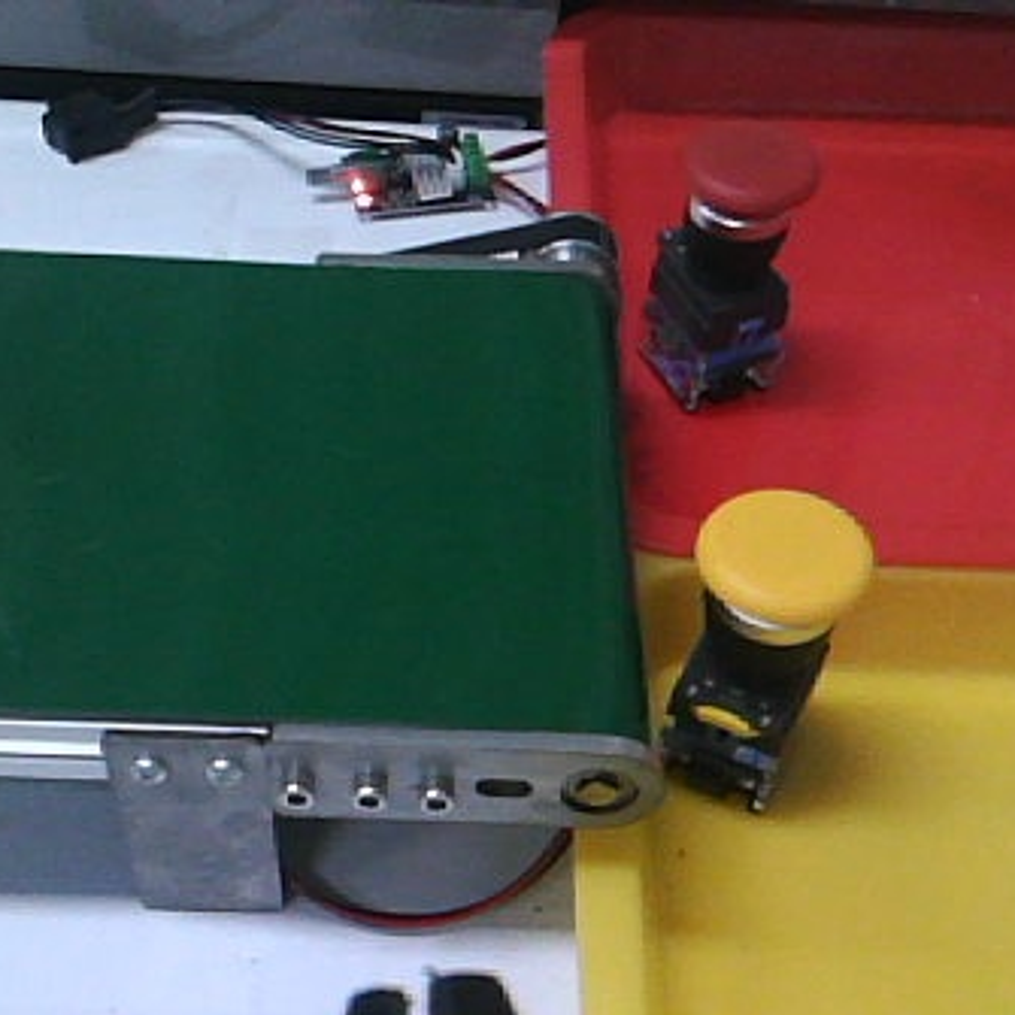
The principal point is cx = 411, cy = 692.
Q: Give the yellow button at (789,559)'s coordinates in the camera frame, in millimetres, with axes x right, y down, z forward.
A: 81, -28, 319
